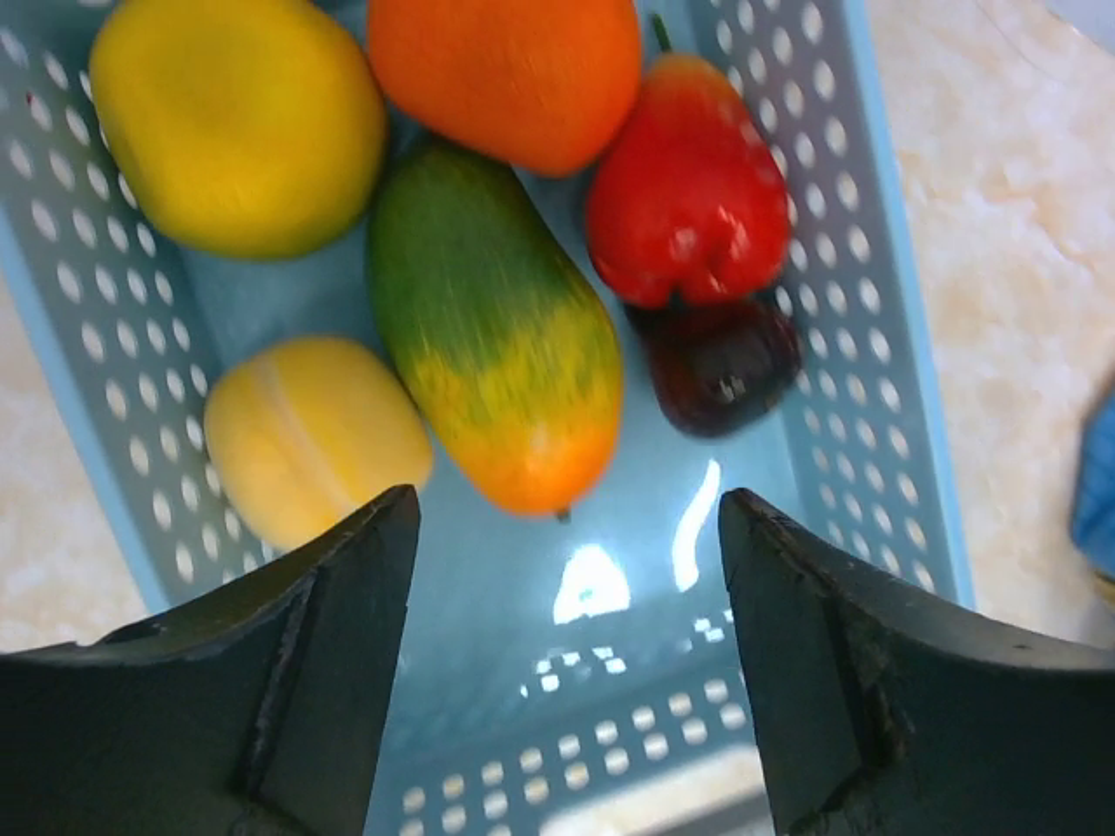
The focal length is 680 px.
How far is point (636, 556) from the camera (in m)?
0.26
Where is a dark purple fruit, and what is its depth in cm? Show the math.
Location: (725, 361)
Edges: (653, 373), (800, 363)
Size in pixels = sqrt((800 - 653)**2 + (373 - 363)**2) = 147 px
Real size ~ 4.8 cm
Depth = focal length * real size / size in pixels = 680 * 4.8 / 147 = 22.2 cm
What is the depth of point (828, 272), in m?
0.20
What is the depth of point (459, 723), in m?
0.26
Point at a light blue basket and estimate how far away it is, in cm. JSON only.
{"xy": [570, 662], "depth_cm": 26.6}
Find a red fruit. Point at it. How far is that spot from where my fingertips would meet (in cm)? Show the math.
Where the fingertips would meet: at (570, 507), depth ~ 14.9 cm
Red fruit: at (687, 213), depth ~ 19.4 cm
Ahead = object depth - fingertip depth = 19.4 - 14.9 = 4.5 cm
Right of the fingertips ~ 3.4 cm
Down from the fingertips ~ -7.8 cm
Straight-line distance = sqrt(ahead**2 + right**2 + down**2) = sqrt(4.5**2 + 3.4**2 + (-7.8)**2) = 9.6 cm
